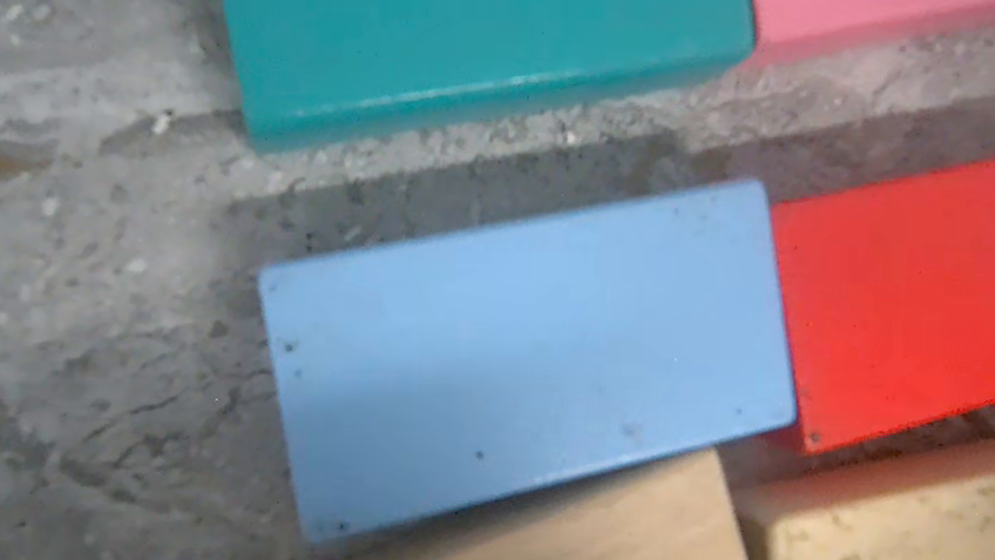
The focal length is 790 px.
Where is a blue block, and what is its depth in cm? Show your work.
Position in the image: (496, 361)
Edges: (281, 405), (781, 316)
Size in pixels = √((781 − 281)² + (405 − 316)²) = 508 px
Real size ≈ 5.9 cm
Depth = focal length × real size / size in pixels = 790 × 5.9 / 508 = 9.2 cm
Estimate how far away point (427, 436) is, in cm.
8.6
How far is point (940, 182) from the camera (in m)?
0.100
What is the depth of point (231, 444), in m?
0.096
